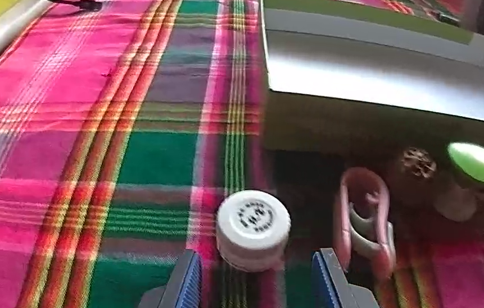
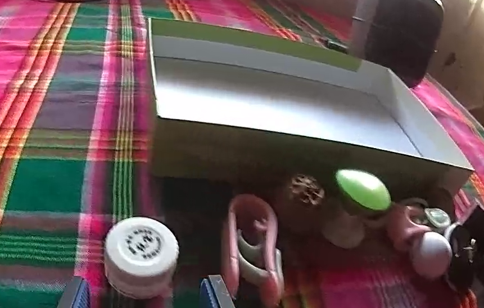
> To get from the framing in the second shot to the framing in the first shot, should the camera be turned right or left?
left
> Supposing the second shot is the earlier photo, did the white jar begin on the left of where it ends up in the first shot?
yes
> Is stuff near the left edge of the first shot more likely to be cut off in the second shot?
yes
